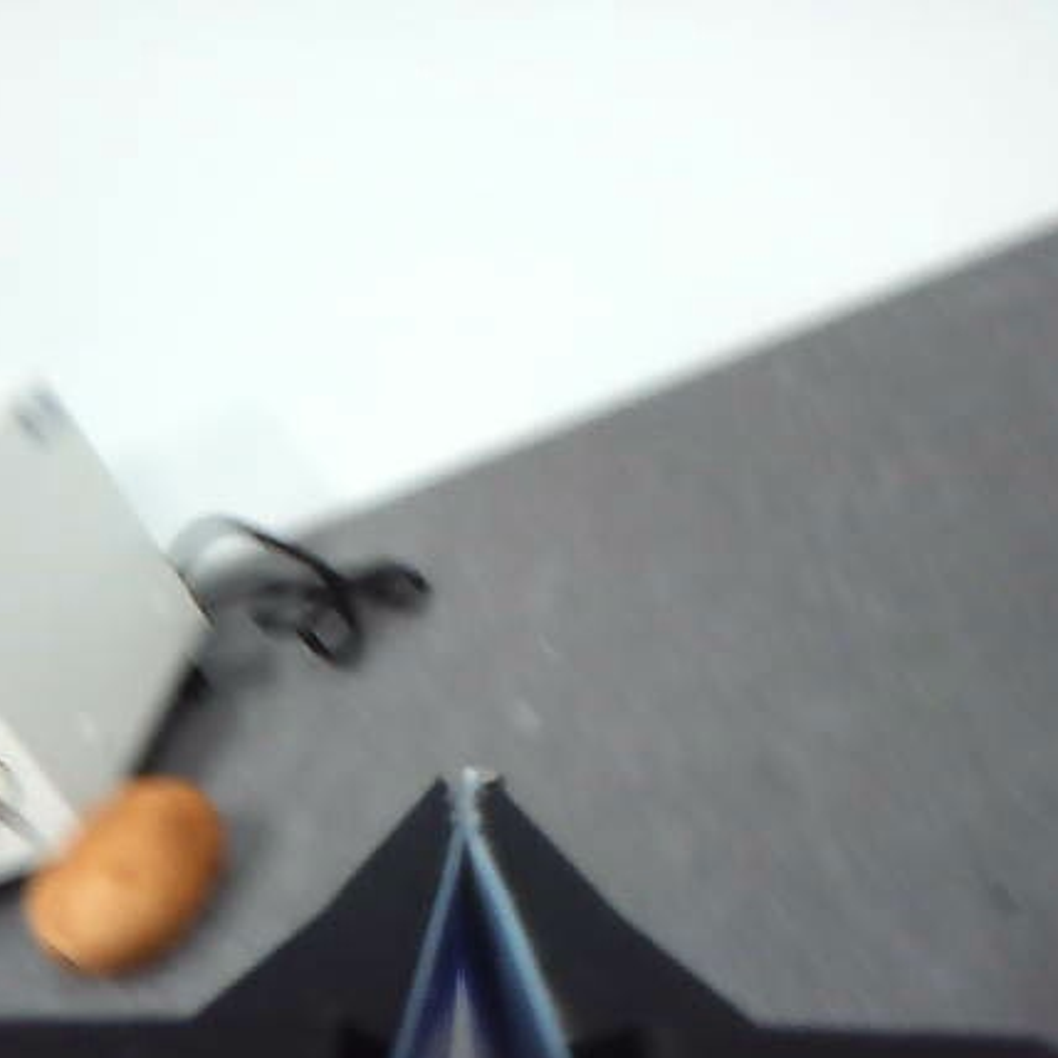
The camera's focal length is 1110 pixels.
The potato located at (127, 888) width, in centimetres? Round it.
About 6 centimetres.
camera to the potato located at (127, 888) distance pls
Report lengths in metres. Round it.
Roughly 0.45 metres from the viewpoint.
